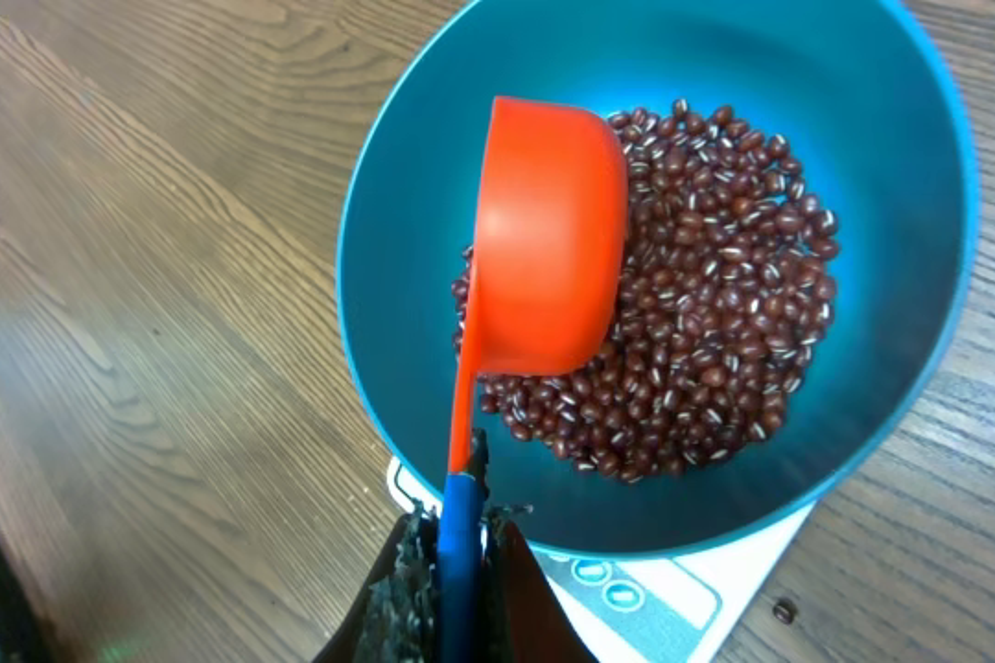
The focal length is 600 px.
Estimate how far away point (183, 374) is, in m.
0.400
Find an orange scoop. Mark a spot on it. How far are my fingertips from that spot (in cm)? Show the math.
Where the fingertips would meet: pixel (474, 548), depth ≈ 9.5 cm
Orange scoop: pixel (551, 199), depth ≈ 11.3 cm
Forward = object depth − fingertip depth = 11.3 − 9.5 = 1.8 cm
Right of the fingertips ≈ 1.4 cm
Down from the fingertips ≈ -5.9 cm
Straight-line distance = √(forward² + right² + down²) = √(1.8² + 1.4² + (-5.9)²) = 6.3 cm
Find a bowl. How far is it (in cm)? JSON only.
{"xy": [826, 70], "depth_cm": 15.8}
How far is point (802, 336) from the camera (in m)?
0.177
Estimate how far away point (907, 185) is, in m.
0.140
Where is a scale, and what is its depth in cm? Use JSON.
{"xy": [655, 610], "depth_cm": 21.5}
